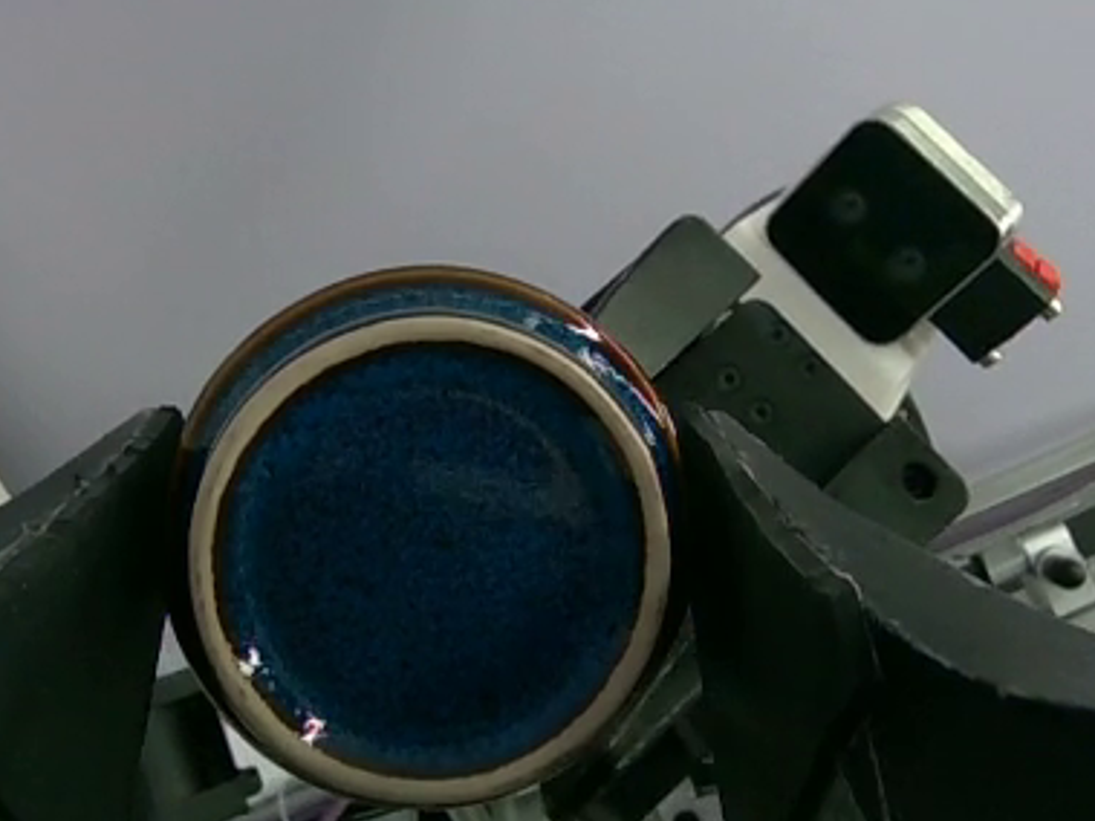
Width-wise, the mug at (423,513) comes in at 53 mm.
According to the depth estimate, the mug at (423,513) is 120 mm from the camera.
